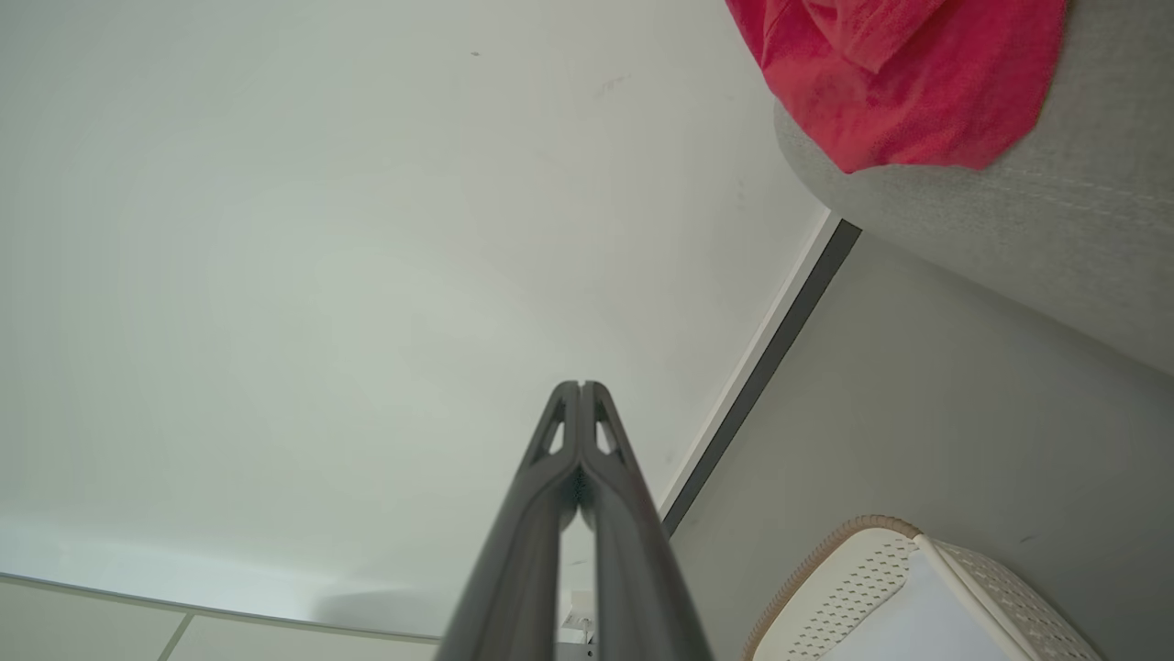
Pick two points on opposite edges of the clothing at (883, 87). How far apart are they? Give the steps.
True size ≈ 11.8 cm
Endpoints: (769, 87), (1049, 87)
Size in the image = 1049 - 769 = 280 px
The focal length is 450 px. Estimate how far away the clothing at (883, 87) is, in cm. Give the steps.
Depth = focal length * true size / size in the image = 450 * 11.8 / 280 = 19.0 cm
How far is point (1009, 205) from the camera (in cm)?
18.5
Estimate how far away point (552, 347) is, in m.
0.722
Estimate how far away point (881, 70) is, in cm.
17.8
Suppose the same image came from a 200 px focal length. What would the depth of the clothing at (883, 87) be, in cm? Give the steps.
Depth = focal length * true size / size in the image = 200 * 11.8 / 280 = 8.4 cm
